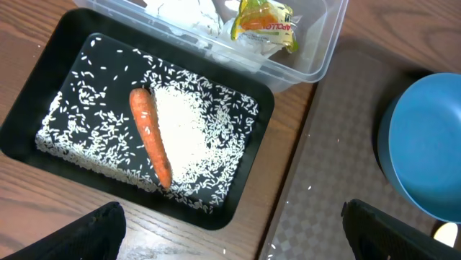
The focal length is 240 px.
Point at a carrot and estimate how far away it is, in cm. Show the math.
Location: (150, 137)
Opposite edges: (138, 88), (167, 190)
Apparent size = √((167 − 138)² + (190 − 88)²) = 106 px
Real size ≈ 13.0 cm
Depth = focal length × real size / apparent size = 240 × 13.0 / 106 = 29.4 cm
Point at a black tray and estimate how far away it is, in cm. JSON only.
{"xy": [233, 196], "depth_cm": 30.1}
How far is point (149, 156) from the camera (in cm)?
29.1
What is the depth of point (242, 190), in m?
0.293
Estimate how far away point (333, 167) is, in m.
0.336
